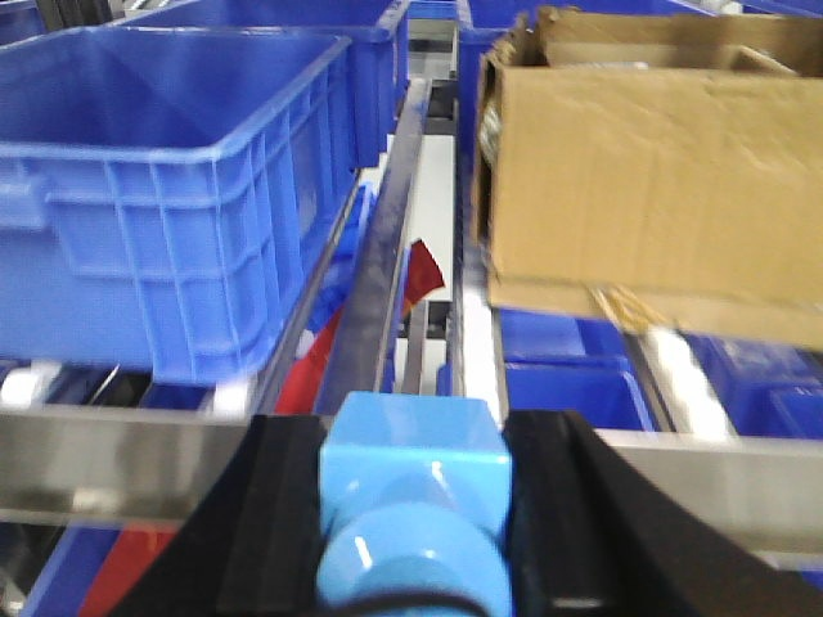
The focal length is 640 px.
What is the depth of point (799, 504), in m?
0.372
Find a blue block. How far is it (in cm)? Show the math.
Location: (395, 449)
Endpoints: (320, 461), (510, 468)
Size in pixels = sqrt((510 - 320)^2 + (468 - 461)^2) = 190 px
Physical size: about 2.9 cm
Distance from the camera = focal length * physical size / size in pixels = 640 * 2.9 / 190 = 9.8 cm
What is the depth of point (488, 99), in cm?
46.2
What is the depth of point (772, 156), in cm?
42.7
